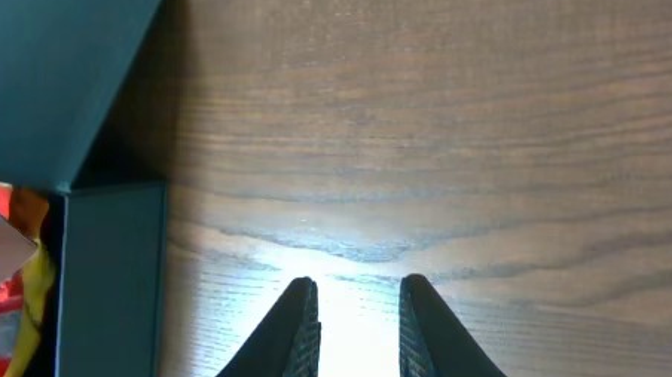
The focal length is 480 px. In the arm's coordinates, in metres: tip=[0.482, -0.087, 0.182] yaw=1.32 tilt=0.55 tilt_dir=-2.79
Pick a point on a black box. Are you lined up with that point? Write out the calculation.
Black box: at (2, 107)
Spot straight below the gripper: (465, 203)
Gap right in the picture ≈ -0.292 m
Gap up in the picture ≈ 0.056 m
Picture right, in the arm's axes = (cos(yaw), sin(yaw)) = (cos(1.32), sin(1.32)) = (0.248, 0.969)
Picture up, in the arm's axes = (-sin(yaw), cos(yaw)) = (-0.969, 0.248)
Move = gap right × picture right + gap up × picture up = -0.292 × (0.248, 0.969) + 0.056 × (-0.969, 0.248) = (-0.127, -0.269) m
New position = tip + move = (0.482, -0.087) + (-0.127, -0.269) = (0.355, -0.356) m
Distance to move = √((-0.127)² + (-0.269)²) = 0.297 m
Lined up (within 0.02 m)? 0.297 ≥ 0.02, so no
